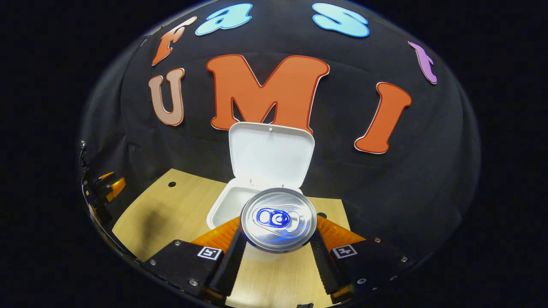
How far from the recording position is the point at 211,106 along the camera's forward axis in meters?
0.392

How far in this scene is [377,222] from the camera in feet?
1.749

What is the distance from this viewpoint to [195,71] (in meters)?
0.305

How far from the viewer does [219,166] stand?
60.6 centimetres

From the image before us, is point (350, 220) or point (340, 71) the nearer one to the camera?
point (340, 71)

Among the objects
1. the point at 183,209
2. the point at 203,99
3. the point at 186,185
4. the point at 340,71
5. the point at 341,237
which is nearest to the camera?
the point at 341,237

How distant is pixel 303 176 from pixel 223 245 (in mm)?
293

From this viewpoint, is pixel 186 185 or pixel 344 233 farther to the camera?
pixel 186 185

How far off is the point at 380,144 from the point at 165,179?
111.2 cm

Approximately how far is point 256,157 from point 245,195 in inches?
4.81

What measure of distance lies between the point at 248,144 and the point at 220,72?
26.9 cm

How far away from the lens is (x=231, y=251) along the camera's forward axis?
0.070m

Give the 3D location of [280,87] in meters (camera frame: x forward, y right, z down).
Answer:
(0.324, 0.014, -0.214)

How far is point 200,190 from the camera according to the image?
0.627m

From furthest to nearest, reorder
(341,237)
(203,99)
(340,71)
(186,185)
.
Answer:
(186,185)
(203,99)
(340,71)
(341,237)

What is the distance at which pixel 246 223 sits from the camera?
9.0 centimetres

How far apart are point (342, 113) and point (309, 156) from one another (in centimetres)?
19.3

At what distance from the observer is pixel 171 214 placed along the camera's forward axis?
0.448 metres

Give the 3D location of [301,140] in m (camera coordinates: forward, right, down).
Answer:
(0.290, 0.058, -0.041)

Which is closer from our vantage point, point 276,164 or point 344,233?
point 344,233

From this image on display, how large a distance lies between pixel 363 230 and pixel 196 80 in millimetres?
1159

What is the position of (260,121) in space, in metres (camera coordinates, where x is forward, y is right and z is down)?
(0.405, -0.045, -0.125)

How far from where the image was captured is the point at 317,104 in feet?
1.134
